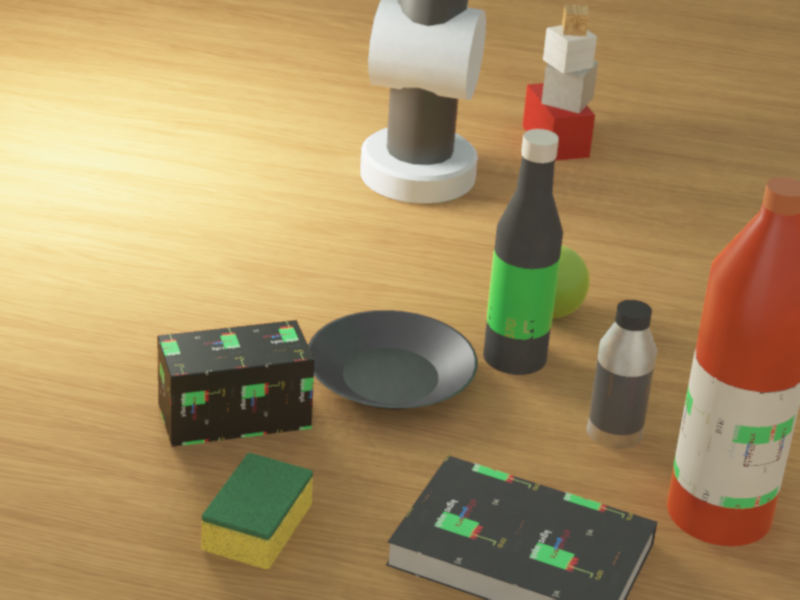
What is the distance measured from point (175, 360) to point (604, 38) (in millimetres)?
997

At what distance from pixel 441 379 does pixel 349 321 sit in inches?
4.26

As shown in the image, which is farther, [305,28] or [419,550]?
[305,28]

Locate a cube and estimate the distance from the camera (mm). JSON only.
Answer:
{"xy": [575, 20], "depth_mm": 1913}

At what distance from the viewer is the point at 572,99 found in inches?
76.79

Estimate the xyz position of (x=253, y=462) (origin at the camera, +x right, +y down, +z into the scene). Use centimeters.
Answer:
(-11.9, 13.2, 142.0)

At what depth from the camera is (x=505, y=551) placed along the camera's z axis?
1.365 metres

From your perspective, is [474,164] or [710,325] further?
[474,164]

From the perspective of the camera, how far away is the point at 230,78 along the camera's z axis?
2.098 metres

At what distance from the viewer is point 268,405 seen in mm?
1495

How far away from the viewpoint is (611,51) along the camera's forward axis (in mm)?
2232

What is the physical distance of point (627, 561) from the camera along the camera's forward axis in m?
1.364

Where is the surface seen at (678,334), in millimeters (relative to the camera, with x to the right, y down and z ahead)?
(269, 33, 1687)

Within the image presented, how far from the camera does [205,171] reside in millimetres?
1900

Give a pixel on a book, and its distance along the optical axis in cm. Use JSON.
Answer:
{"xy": [518, 539], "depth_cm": 137.8}

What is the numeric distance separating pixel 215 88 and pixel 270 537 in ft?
2.795

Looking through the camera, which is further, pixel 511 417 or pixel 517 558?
pixel 511 417

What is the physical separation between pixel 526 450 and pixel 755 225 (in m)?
0.321

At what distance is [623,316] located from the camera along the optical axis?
1468mm
